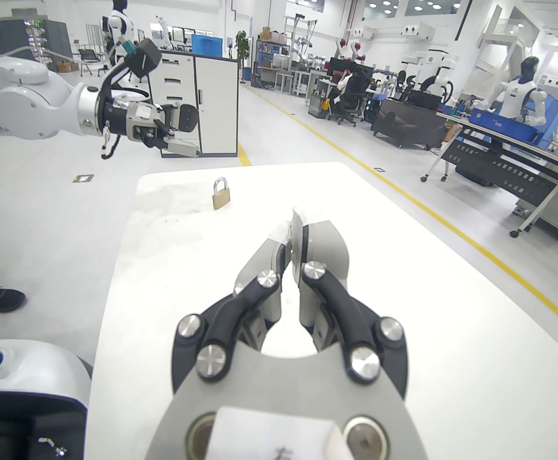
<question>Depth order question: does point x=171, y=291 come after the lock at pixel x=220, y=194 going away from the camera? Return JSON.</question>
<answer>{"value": false}</answer>
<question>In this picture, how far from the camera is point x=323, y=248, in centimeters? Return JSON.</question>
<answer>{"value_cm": 10}</answer>
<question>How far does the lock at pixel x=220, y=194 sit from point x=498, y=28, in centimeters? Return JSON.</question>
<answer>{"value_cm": 632}</answer>
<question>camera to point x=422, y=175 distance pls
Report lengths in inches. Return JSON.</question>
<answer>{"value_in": 101}</answer>
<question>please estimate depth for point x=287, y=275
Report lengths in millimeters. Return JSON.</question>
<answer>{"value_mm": 319}</answer>
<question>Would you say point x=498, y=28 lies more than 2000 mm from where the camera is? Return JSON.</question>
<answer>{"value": true}</answer>
